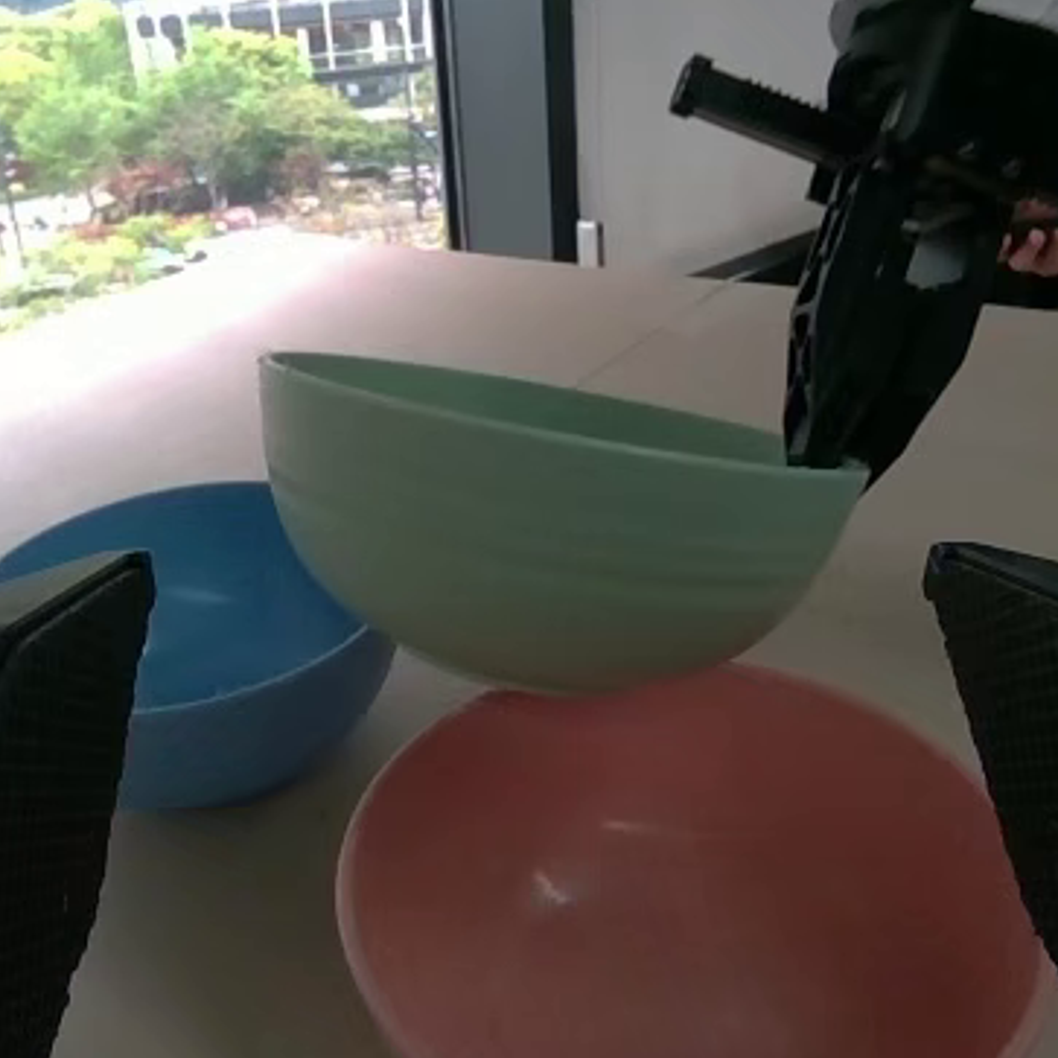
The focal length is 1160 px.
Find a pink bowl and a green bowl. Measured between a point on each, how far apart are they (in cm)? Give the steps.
Pink bowl: pixel (692, 931), depth ≈ 26.0 cm
Green bowl: pixel (558, 540), depth ≈ 21.3 cm
Gap in the image plane ≈ 9.7 cm
Depth gap = 26.0 − 21.3 = 4.7 cm
Distance = √(gap in the image plane² + depth gap²) = √(9.7² + 4.7²) = 10.8 cm
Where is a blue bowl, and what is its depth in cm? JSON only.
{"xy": [257, 712], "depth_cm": 29.0}
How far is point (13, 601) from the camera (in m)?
0.084
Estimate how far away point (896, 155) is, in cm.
23.0
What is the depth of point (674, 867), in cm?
27.2
